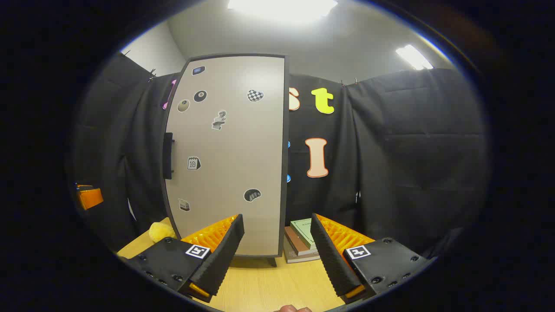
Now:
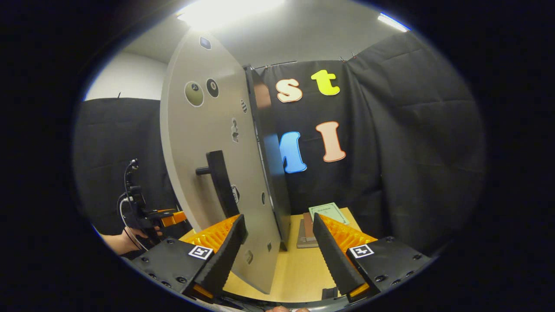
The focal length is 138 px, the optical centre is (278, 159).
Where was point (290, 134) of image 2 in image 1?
hidden
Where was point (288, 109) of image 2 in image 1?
hidden
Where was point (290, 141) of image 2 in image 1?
hidden
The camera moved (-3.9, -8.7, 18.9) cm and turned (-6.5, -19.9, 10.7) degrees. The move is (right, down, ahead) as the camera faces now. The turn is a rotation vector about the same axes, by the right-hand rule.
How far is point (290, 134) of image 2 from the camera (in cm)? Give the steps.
In image 1: hidden, so can't triangulate
Depth by eye ≈ 91.6 cm
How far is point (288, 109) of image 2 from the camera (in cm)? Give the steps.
In image 1: hidden, so can't triangulate
Depth by eye ≈ 93.0 cm
